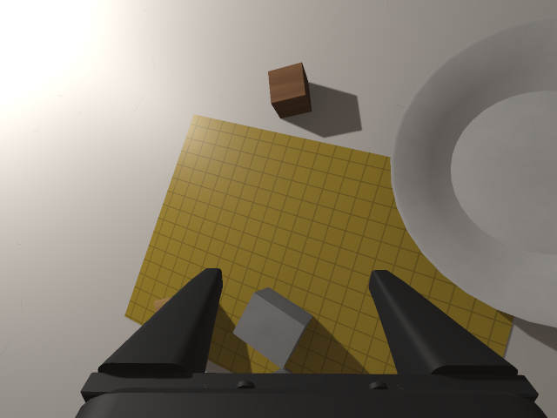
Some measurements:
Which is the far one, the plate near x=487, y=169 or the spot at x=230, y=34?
the spot at x=230, y=34
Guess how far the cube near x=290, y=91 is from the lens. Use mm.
about 230 mm
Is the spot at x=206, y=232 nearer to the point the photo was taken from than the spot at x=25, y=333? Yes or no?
yes
